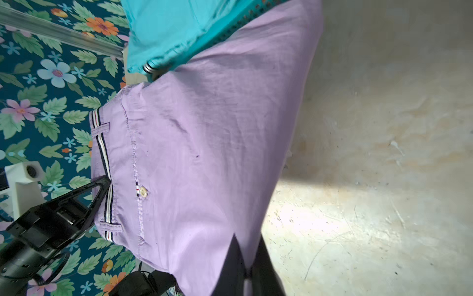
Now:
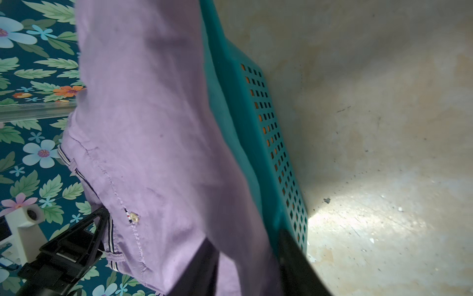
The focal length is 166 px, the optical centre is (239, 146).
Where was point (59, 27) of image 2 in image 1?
out of view
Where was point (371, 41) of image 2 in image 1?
out of view
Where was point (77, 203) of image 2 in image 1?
[74, 129]
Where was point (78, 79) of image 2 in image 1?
[114, 16]
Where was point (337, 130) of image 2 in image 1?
[322, 44]
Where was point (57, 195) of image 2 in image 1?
[58, 115]
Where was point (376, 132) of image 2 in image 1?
[346, 42]
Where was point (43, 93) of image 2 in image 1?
[77, 18]
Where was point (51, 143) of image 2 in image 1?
[66, 67]
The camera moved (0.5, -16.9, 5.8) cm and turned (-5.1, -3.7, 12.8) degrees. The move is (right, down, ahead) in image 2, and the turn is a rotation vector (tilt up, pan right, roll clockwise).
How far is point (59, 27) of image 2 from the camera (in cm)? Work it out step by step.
Same point in image 1: out of view, so can't triangulate
Depth ≈ 32.2 cm
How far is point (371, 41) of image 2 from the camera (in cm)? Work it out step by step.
Same point in image 1: out of view, so can't triangulate
Depth ≈ 13.2 cm
